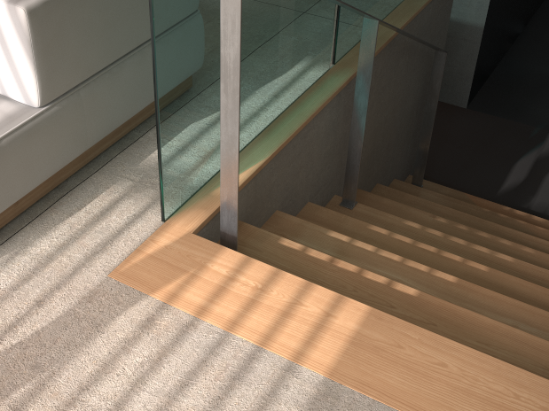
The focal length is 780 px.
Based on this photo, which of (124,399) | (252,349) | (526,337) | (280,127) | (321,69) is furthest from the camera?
(321,69)

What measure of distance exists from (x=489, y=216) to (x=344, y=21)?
5.63ft

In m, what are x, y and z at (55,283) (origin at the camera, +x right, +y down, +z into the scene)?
(-0.70, 0.25, 2.46)

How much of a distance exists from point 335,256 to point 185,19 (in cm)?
118

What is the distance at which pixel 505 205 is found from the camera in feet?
17.6

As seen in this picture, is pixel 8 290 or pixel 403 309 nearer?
pixel 8 290

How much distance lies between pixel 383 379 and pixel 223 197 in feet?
2.70

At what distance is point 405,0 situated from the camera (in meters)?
4.31

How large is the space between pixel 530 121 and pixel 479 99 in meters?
0.46

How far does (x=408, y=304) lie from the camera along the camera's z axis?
2702 millimetres

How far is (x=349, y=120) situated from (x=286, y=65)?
72 cm

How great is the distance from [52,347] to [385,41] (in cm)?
238

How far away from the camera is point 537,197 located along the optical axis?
545cm

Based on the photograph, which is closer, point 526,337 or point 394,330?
point 394,330

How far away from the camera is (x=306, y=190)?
360 cm

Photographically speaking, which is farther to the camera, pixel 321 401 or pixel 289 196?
pixel 289 196

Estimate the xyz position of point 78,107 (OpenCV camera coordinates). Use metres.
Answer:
(-0.69, -0.35, 2.72)

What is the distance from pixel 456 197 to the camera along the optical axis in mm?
5134

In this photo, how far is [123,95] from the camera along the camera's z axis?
116 inches

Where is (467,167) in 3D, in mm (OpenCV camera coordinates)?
(1381, -272, 5704)

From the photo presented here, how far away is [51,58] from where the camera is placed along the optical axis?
2.52m

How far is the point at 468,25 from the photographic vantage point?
235 inches

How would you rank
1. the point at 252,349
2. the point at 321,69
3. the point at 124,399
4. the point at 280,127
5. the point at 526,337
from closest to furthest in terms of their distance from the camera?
the point at 124,399 → the point at 252,349 → the point at 526,337 → the point at 280,127 → the point at 321,69
